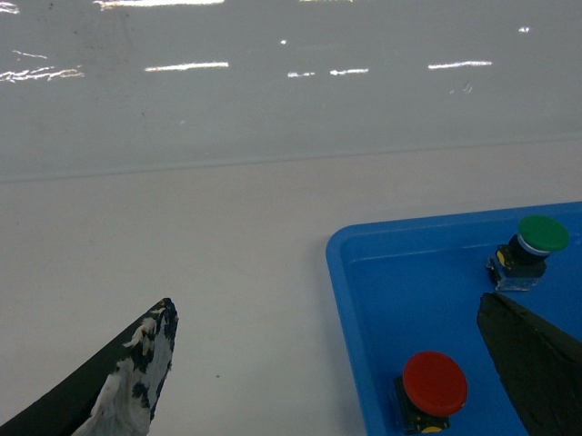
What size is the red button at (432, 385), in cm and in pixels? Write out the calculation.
True size: about 3.7 cm
Opposite edges: (414, 404), (455, 363)
Apparent size = sqrt((455 - 414)^2 + (404 - 363)^2) = 58 px
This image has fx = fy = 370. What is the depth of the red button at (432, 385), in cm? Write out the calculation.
Distance from the camera = focal length * true size / apparent size = 370 * 3.7 / 58 = 23.6 cm
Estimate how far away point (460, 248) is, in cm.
38.5
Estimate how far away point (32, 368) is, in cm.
30.9
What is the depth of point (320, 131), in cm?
49.4
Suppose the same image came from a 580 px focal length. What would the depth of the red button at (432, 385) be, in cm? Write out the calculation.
Distance from the camera = focal length * true size / apparent size = 580 * 3.7 / 58 = 37.0 cm
